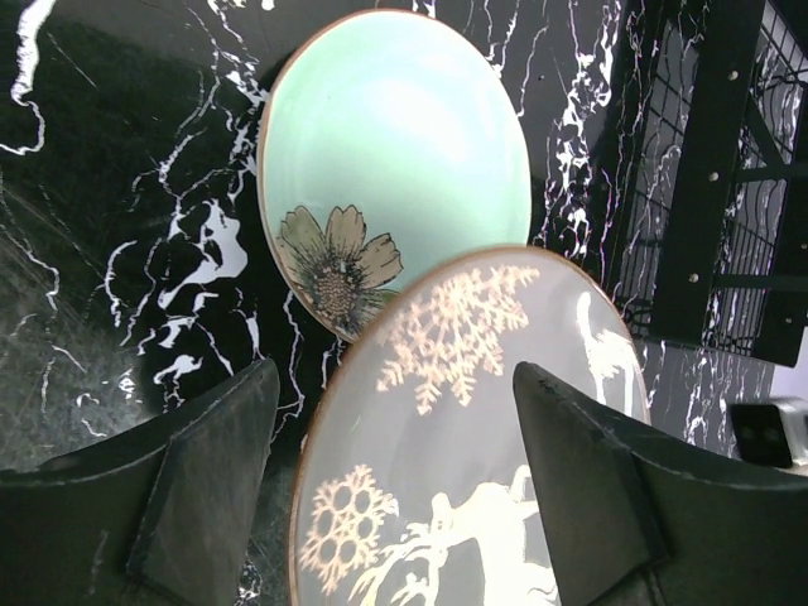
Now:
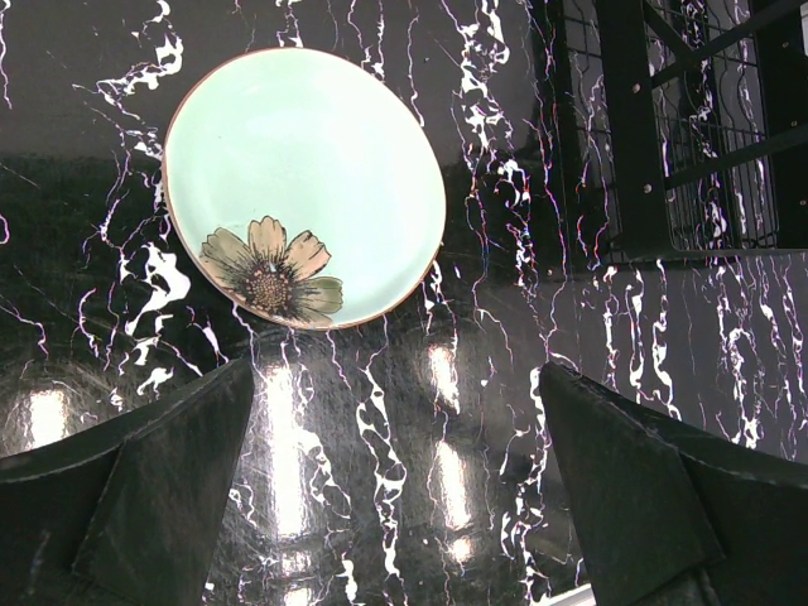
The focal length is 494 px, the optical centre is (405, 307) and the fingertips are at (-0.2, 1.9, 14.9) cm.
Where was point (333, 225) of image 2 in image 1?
[414, 235]
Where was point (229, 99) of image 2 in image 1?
[352, 55]
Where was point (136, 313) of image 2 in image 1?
[177, 283]
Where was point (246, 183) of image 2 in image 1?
[340, 161]
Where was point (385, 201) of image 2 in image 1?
[469, 221]
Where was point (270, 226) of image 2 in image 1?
[353, 218]
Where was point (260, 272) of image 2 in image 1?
[329, 269]
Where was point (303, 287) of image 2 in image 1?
[368, 297]
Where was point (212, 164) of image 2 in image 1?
[313, 127]
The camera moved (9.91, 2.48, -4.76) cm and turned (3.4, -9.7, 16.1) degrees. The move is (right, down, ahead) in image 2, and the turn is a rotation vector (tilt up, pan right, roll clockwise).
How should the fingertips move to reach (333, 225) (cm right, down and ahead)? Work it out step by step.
Match in image 1: (414, 235)
Lens distortion: small
Without the rotation = (414, 235) rotated by (-3.4, 9.7, -16.1) degrees = (481, 252)
Parallax in x = 481 - 333 = 148 px
Pixels from centre = 481 - 405 = 76 px
Depth = (focal length * move right - pixels from centre * move ahead) / parallax = (494 * 9.91 - 76 * (-4.76)) / 148 = (4895.54 - (-361.76)) / 148 = 5257.3 / 148 = 35.5 cm
Right of the camera = (x - centre x) * depth / focal length = (333 - 405) * 35.5 / 494 = -5.2 cm
Down from the camera = (y - centre y) * depth / focal length = (225 - 307) * 35.5 / 494 = -5.9 cm
From the fingertips = (right, down, depth) - fingertips = (-5.2, -5.9, 35.5) - (-0.2, 1.9, 14.9) = (-5.0, -7.8, 20.6) cm
Would closing now pinch that exact spot? no
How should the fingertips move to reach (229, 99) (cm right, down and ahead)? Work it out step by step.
Match in image 1: (352, 55)
Lens distortion: small
Without the rotation = (352, 55) rotated by (-3.4, 9.7, -16.1) degrees = (374, 106)
Parallax in x = 374 - 229 = 145 px
Pixels from centre = 374 - 405 = -31 px
Depth = (focal length * move right - pixels from centre * move ahead) / parallax = (494 * 9.91 - (-31) * (-4.76)) / 145 = (4895.54 - 147.56) / 145 = 4747.98 / 145 = 32.7 cm
Right of the camera ~ -11.9 cm
Down from the camera ~ -14.0 cm
From the fingertips = (right, down, depth) - fingertips = (-11.9, -14.0, 32.7) - (-0.2, 1.9, 14.9) = (-11.7, -15.9, 17.8) cm
Would closing now pinch that exact spot? no
